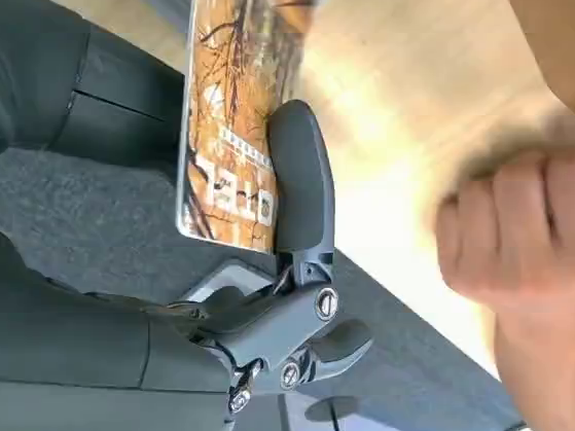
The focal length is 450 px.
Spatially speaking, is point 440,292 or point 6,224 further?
point 6,224

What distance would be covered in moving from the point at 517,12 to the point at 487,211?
93 mm

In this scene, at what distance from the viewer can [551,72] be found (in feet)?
0.629

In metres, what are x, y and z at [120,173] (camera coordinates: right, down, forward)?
(-0.423, -0.107, 1.120)

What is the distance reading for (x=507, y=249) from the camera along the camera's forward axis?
22.1 cm

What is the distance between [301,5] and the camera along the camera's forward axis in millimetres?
168

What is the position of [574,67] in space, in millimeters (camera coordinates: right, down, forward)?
(105, -54, 163)

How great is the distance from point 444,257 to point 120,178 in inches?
40.31

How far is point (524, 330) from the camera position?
0.914ft

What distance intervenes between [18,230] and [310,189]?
1.283 metres

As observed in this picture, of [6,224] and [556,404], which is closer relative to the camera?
[556,404]

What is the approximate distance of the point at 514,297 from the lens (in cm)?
22.6

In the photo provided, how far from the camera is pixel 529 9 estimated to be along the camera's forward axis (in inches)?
6.57

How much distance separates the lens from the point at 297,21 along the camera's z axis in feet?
0.557

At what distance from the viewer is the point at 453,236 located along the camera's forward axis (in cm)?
24.5

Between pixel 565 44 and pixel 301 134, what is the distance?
0.103 metres
